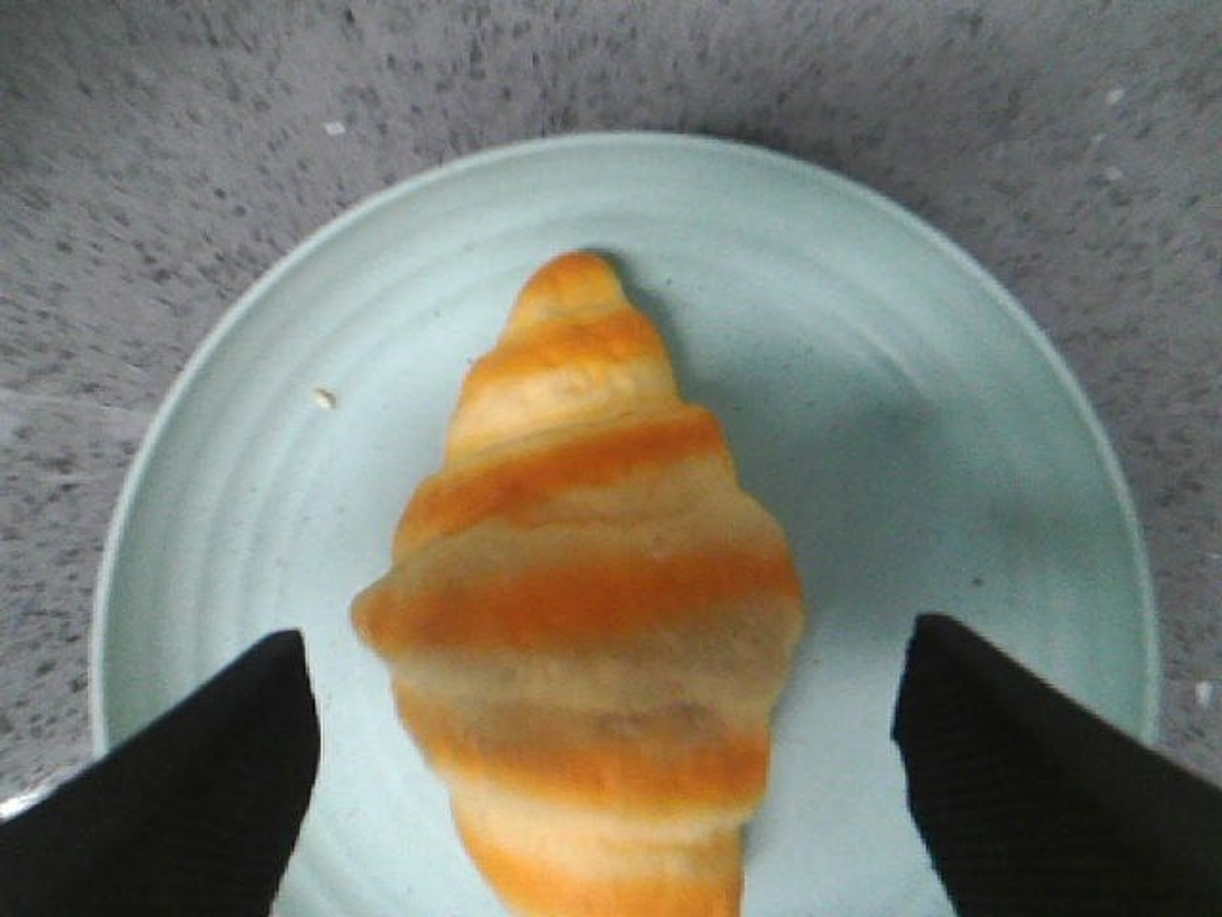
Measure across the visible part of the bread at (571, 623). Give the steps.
Physical size ≈ 8.0 cm
Endpoints: (398, 710), (776, 522)
Size in pixels = √((776 − 398)² + (710 − 522)²) = 422 px
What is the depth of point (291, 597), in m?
0.20
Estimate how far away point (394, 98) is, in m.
0.22
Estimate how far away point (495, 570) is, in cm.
16.2
